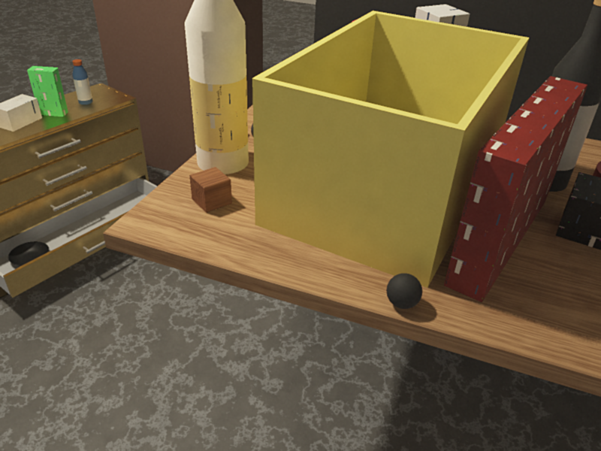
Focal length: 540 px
Is the separation between the box at (511, 185) and the camera under 30 centimetres? Answer in JSON.
Answer: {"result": false}
nearer the camera? the cube at (210, 189) or the ball at (404, 291)
Answer in JSON.
Answer: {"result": "ball"}
Quick one: depth of the spot at (476, 248)? Answer in cm. Answer in JSON.
Answer: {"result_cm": 63.1}
What distance is there between the ball at (404, 291) and the box at (511, 185)? Answer in cm. Answer in JSON.
Answer: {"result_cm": 16.7}
